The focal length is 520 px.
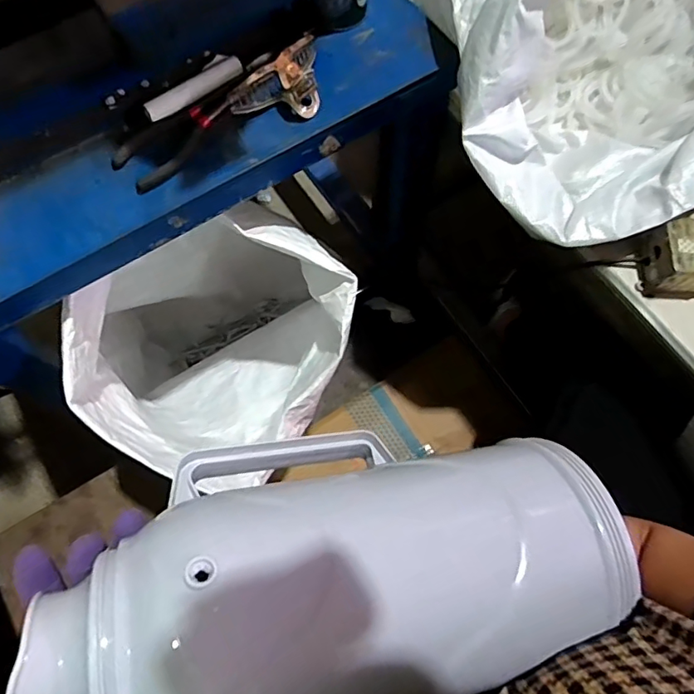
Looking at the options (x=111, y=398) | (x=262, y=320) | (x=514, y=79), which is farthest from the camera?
(x=262, y=320)

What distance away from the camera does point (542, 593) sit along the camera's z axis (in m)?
0.318

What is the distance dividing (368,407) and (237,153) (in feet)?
1.738

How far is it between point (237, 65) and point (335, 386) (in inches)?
22.56

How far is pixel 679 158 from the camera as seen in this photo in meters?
0.518

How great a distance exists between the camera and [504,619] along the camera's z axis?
0.314 metres

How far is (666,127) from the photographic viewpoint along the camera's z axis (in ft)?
1.821

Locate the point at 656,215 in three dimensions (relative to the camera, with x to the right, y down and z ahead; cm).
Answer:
(30.4, -12.9, 51.2)

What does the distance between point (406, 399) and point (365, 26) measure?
1.974 ft

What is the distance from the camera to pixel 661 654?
278mm

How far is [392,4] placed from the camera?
1.997 feet

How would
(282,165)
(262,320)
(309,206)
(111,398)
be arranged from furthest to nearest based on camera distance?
(309,206)
(262,320)
(111,398)
(282,165)

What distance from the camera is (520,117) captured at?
522 mm

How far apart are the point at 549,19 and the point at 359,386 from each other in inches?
24.40

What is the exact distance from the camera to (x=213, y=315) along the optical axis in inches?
44.29

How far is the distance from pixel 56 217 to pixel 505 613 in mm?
526

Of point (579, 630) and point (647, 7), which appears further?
point (647, 7)

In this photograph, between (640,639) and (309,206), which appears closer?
(640,639)

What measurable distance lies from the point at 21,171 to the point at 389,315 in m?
0.645

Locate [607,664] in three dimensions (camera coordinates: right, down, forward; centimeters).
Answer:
(13.9, 16.9, 27.8)

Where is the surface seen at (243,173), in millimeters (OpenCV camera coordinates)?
(-107, -180, 542)

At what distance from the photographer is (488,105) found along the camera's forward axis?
50.4 cm

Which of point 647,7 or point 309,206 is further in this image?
point 309,206
